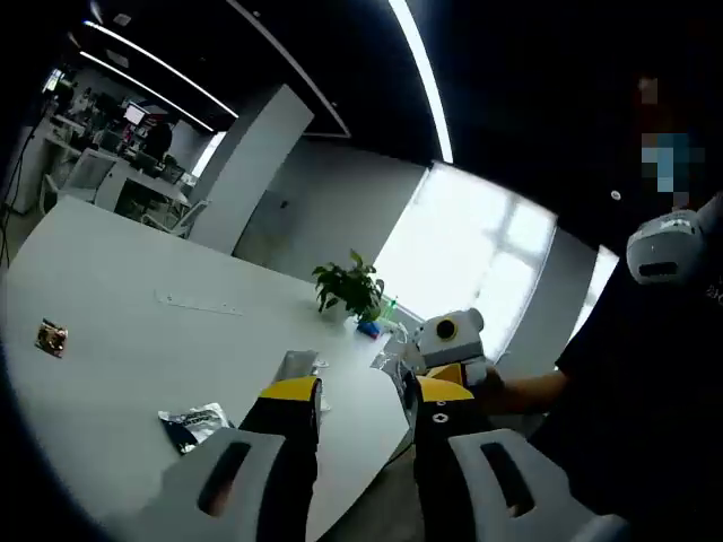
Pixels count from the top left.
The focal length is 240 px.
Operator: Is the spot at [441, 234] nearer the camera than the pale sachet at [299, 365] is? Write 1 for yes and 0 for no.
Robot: 0
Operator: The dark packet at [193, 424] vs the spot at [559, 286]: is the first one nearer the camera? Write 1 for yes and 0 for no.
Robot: 1
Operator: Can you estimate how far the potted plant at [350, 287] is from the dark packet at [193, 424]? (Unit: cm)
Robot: 95.2
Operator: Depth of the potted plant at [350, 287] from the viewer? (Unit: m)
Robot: 1.145
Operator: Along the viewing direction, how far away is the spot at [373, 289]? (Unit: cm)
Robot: 121.8
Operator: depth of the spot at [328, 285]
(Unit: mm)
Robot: 1179
